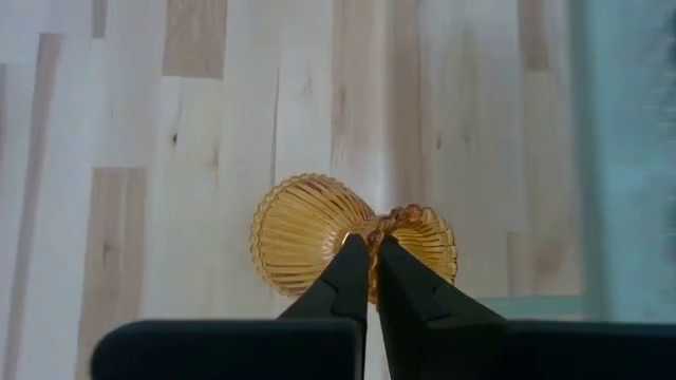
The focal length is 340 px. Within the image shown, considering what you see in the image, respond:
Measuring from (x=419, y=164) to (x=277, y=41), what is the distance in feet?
0.512

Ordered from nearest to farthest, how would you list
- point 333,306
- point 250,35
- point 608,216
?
point 333,306 → point 608,216 → point 250,35

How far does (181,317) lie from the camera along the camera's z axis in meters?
0.249

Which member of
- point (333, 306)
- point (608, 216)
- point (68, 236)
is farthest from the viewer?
point (68, 236)

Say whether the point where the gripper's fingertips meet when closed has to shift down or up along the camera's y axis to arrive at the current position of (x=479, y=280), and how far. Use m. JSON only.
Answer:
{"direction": "down", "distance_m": 0.056}

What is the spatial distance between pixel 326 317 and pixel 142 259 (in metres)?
0.239

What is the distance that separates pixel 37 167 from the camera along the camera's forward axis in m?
0.245

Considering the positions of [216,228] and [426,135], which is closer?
[216,228]

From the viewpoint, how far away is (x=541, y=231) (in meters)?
0.300

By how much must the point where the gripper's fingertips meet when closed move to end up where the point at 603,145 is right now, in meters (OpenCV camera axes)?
(0.100, -0.038, 0.032)

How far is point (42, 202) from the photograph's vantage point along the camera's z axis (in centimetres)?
24.3

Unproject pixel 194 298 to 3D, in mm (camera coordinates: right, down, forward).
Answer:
(-106, 79, 252)

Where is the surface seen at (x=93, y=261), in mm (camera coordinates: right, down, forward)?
(-176, 50, 244)

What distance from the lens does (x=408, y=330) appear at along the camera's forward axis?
6.6cm

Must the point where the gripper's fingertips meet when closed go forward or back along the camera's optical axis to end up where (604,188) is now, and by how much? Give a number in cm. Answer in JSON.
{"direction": "forward", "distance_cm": 3.1}

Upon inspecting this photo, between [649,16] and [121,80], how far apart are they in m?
0.322

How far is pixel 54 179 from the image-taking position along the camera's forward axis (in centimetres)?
24.6

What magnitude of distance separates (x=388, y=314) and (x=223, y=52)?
261 millimetres

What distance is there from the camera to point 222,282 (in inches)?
10.07

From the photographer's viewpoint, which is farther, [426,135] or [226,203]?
[426,135]

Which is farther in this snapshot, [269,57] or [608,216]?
[269,57]

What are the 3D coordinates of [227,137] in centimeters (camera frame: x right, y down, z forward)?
(-8.7, -4.2, 26.8)

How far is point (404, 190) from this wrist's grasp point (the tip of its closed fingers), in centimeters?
18.2

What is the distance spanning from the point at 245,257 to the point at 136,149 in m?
0.115

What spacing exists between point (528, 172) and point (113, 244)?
342mm

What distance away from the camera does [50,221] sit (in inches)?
9.55

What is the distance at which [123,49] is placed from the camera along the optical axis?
0.263 m
